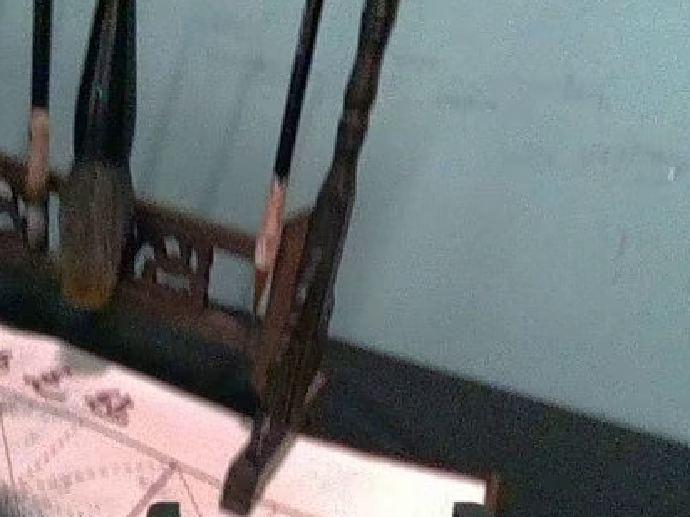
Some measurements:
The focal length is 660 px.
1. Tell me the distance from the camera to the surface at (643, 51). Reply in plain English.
Roughly 35.8cm from the viewpoint.
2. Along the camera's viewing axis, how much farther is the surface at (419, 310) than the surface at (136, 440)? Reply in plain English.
By about 12.2cm.
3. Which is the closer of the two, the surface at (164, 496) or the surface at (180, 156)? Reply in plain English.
The closer one is the surface at (164, 496).
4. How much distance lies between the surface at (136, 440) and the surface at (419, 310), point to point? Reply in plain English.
I'd say 19.6cm.
